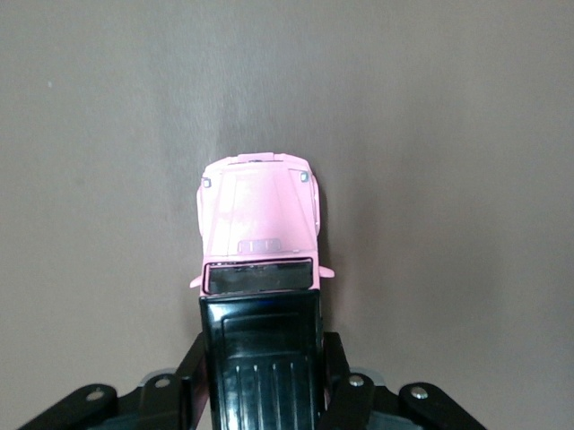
(1) Estimate, in the real 3D scene, the distance from the pink hood seen at x=258, y=224 to point x=80, y=374. Answer in mm. Tell me briefly.
Solution: Around 132 mm.
(2) Find the depth of point x=107, y=148. Answer in mm. Tell me briefly.
Solution: About 167 mm.
(3) Depth reading at point x=366, y=260, in mm? Tell me briefly.
Solution: Close to 171 mm.
